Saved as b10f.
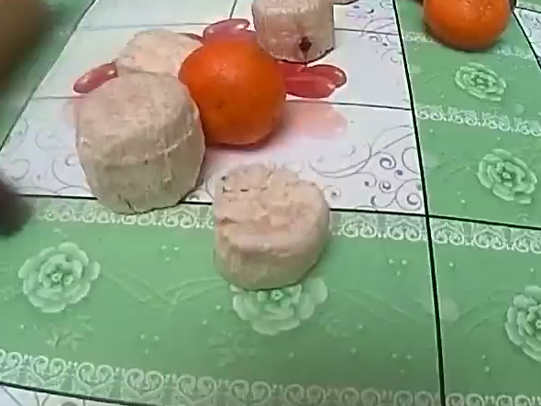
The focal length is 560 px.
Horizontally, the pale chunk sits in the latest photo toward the left.
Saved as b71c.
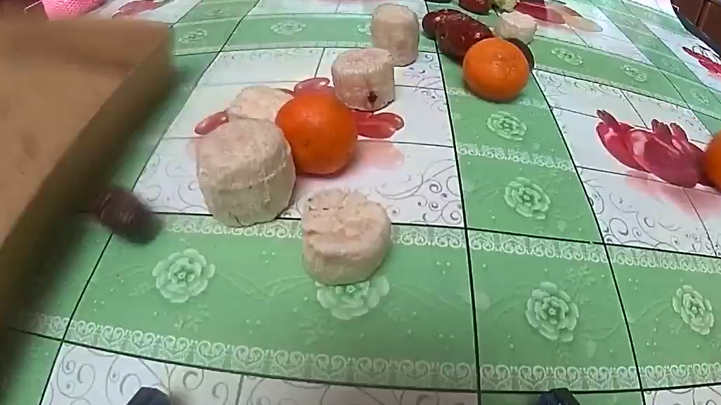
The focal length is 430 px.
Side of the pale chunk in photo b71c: left.
